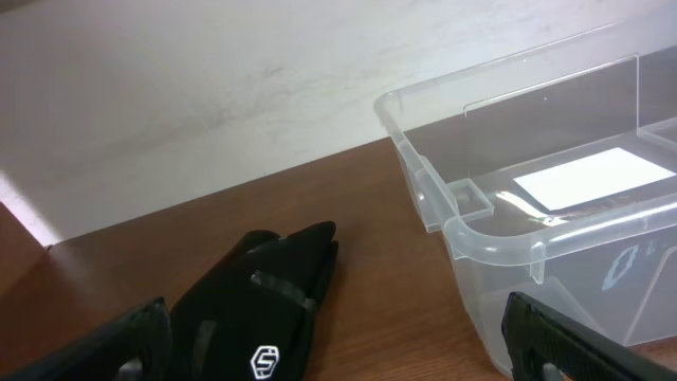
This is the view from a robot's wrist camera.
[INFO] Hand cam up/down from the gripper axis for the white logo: down
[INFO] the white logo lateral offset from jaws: left by 0.053 m
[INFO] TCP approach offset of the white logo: 0.097 m
